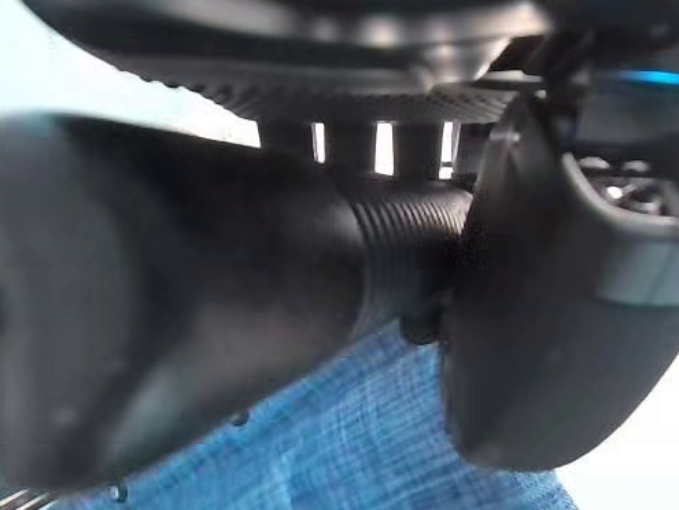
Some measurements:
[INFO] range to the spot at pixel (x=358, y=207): 68 millimetres.
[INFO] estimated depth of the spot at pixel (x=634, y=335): 56 millimetres.
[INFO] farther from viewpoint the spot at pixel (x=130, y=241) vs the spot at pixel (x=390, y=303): The spot at pixel (x=390, y=303).
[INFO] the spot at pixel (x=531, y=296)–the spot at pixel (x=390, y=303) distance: 24 millimetres.
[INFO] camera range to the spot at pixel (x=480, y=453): 77 millimetres.
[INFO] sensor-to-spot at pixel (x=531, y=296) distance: 61 millimetres.
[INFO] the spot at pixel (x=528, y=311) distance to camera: 62 millimetres.
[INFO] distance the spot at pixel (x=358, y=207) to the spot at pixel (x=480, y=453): 52 millimetres.
